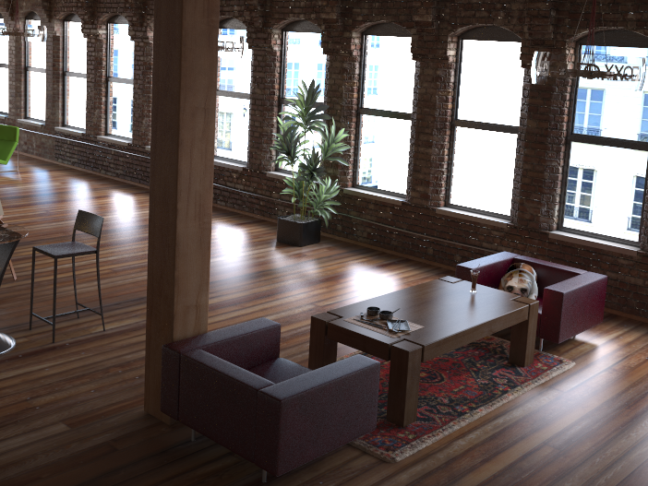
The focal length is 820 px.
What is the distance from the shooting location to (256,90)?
37.6 feet

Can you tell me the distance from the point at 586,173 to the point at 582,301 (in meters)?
1.90

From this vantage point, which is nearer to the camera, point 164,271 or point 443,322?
point 164,271

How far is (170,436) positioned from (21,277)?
3846mm

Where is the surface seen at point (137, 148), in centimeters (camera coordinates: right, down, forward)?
(-312, -159, 1364)

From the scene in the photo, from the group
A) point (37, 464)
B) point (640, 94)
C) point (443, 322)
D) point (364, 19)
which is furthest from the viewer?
point (364, 19)

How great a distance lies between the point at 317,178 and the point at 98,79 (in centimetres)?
607

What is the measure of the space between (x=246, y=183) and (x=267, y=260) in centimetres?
260

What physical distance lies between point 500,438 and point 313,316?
5.05 ft

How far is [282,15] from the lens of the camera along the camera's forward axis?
10.9 meters

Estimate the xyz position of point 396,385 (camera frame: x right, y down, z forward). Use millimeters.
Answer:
(485, 941, 5556)

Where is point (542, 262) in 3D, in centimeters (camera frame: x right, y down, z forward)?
(207, 18, 774)

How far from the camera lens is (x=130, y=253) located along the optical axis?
955 cm

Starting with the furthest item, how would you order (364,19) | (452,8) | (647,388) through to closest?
(364,19) → (452,8) → (647,388)

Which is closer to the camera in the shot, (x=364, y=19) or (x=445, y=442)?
(x=445, y=442)

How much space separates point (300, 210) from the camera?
1118cm

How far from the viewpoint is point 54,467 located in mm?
4906

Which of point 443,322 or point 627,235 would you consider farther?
point 627,235

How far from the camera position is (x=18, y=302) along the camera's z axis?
7657 mm

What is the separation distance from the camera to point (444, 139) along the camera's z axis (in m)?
9.48

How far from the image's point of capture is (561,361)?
690 cm

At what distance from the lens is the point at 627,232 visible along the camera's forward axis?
825 cm

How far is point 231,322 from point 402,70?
4151 mm
